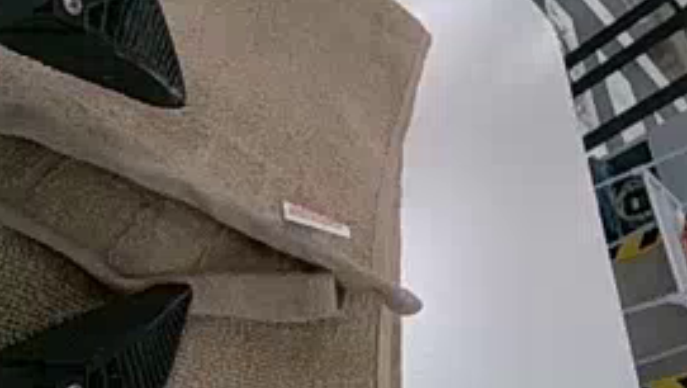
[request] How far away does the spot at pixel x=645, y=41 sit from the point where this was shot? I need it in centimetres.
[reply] around 205.6 cm
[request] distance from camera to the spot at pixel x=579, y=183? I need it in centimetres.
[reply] around 50.1 cm
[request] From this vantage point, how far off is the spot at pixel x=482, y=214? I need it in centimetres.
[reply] around 36.8 cm
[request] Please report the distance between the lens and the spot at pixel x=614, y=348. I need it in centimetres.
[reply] around 39.8 cm
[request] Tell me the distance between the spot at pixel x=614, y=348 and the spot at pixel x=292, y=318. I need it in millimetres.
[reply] around 294 mm
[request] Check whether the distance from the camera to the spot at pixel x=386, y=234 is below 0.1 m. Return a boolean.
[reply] false
